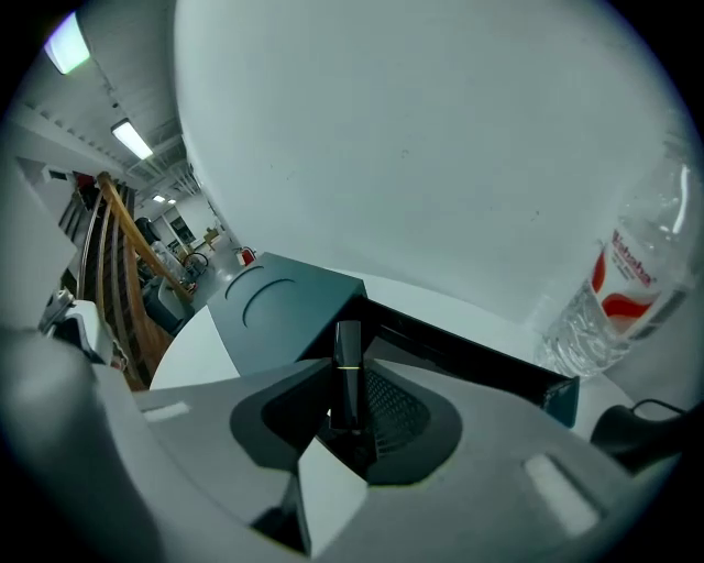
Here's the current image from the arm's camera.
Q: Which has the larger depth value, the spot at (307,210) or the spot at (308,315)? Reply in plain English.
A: It's the spot at (307,210).
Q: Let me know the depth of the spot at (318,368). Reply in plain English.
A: The depth is 3.4 inches.
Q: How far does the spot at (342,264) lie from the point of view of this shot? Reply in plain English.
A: It's about 14.1 inches away.
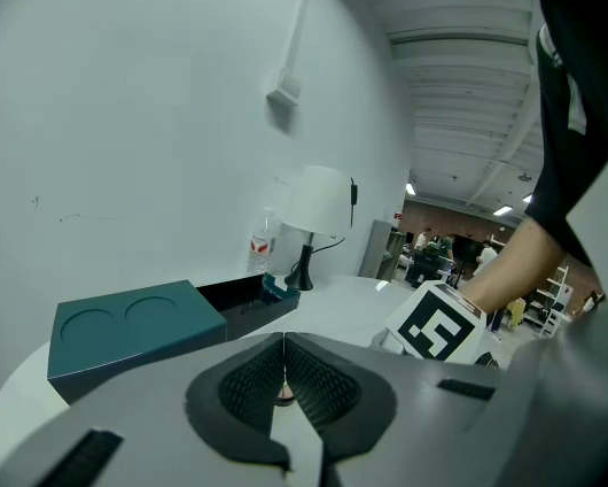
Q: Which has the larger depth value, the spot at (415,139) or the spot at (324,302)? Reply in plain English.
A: It's the spot at (415,139).
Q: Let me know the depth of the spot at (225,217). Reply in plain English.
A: The depth is 15.8 inches.
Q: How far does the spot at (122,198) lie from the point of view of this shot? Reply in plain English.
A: It's about 8.6 inches away.
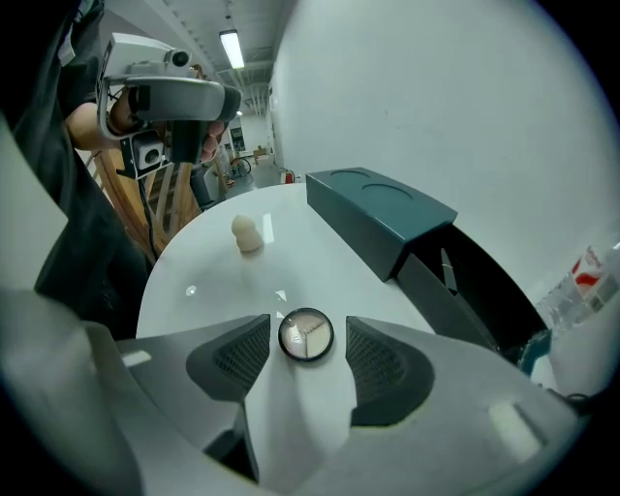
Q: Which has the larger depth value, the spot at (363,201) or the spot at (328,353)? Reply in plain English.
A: It's the spot at (363,201).
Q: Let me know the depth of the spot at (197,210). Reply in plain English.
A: The depth is 70.5 inches.
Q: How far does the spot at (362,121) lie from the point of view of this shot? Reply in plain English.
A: It's about 15.5 inches away.
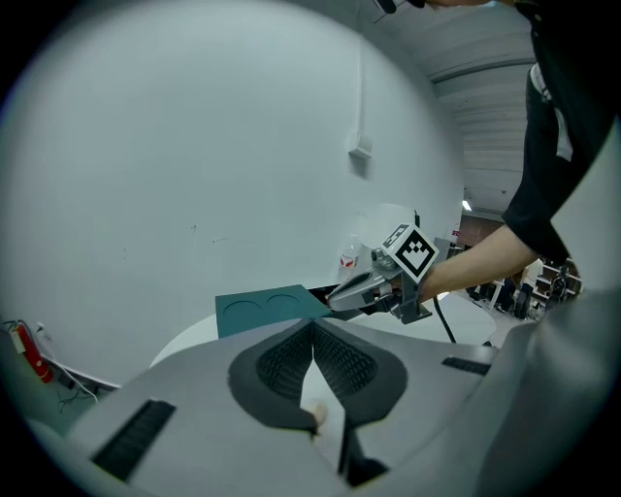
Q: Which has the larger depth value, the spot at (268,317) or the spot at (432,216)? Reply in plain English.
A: It's the spot at (432,216).
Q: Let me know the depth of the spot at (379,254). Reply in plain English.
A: The depth is 9.8 inches.
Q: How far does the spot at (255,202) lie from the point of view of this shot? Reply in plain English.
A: It's about 15.6 inches away.
